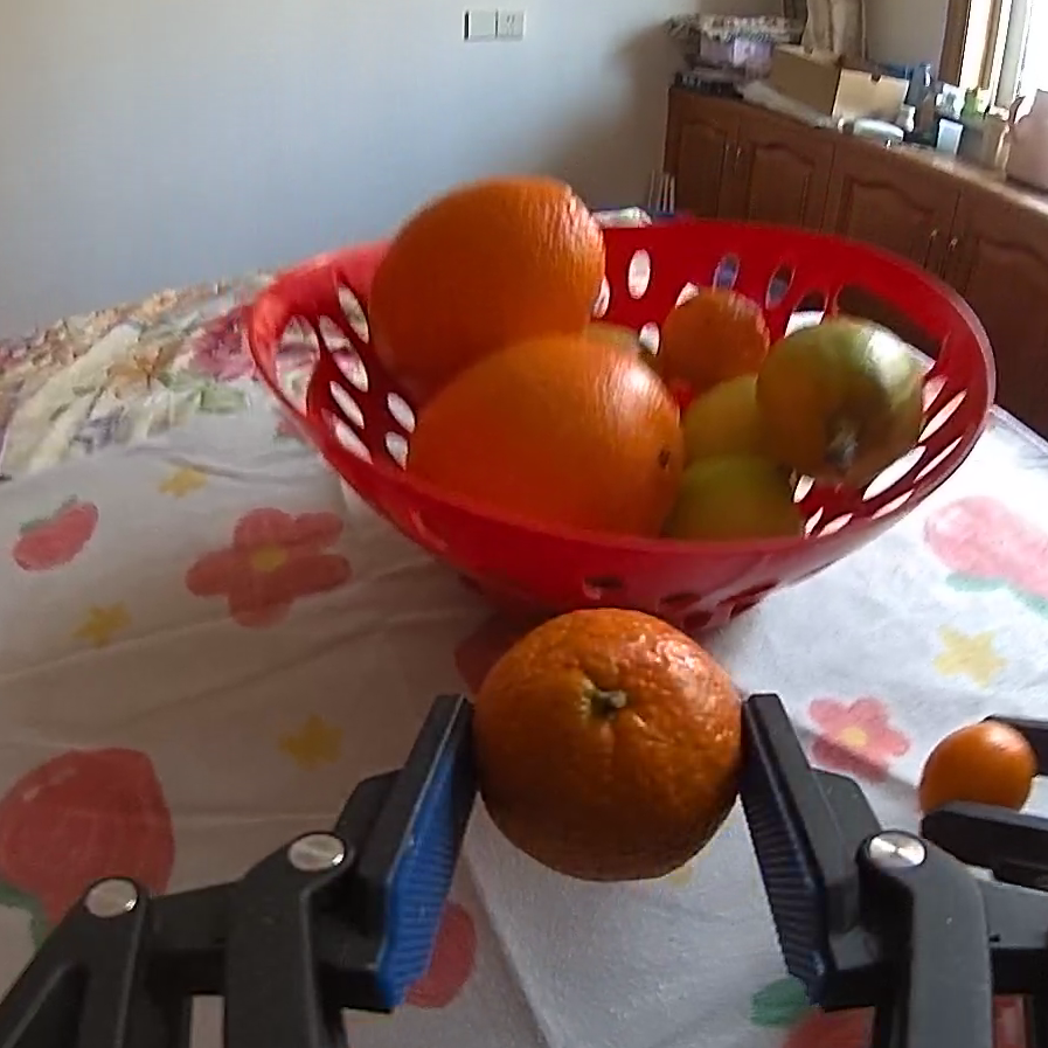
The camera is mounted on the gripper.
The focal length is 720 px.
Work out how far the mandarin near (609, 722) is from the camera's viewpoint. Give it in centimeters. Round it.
10 cm
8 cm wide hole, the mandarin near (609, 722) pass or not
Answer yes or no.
yes
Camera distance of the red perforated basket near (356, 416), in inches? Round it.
10 in
